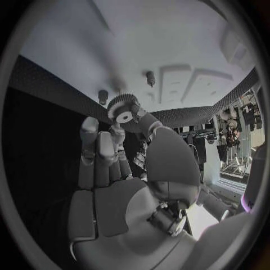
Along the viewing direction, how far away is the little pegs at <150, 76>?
10.4 cm or so.
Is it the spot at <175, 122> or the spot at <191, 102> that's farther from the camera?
I'd go with the spot at <175, 122>.
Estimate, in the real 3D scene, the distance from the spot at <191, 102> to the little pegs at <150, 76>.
Estimated: 17.1 cm.
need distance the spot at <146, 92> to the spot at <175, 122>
~34.3 cm
